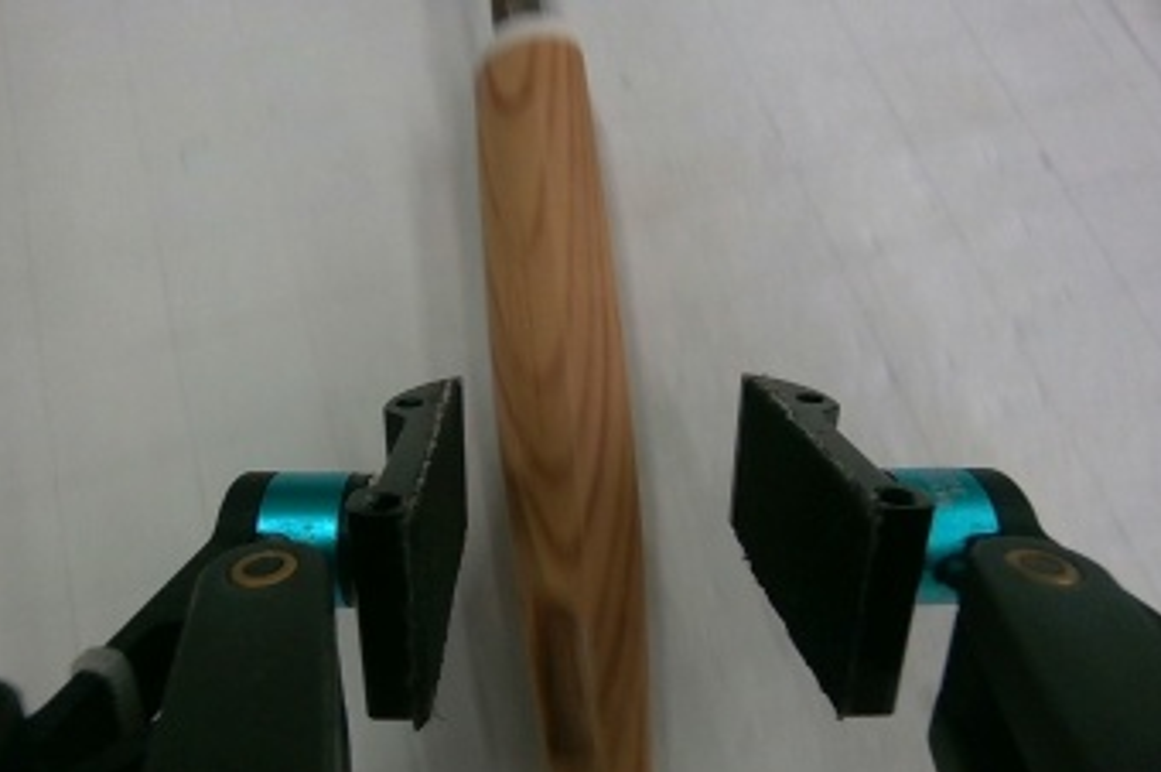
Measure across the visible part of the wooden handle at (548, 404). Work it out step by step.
Actual size ≈ 2.0 cm
Opposite edges: (496, 410), (628, 397)
Apparent size = √((628 − 496)² + (410 − 397)²) = 133 px
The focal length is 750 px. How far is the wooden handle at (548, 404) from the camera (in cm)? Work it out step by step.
Depth = focal length × actual size ÷ apparent size = 750 × 2.0 ÷ 133 = 11.3 cm
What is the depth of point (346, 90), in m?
0.146
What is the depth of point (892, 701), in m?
0.072
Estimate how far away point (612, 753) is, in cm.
9.9
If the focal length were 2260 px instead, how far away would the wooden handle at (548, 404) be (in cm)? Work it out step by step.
Depth = focal length × actual size ÷ apparent size = 2260 × 2.0 ÷ 133 = 34.0 cm
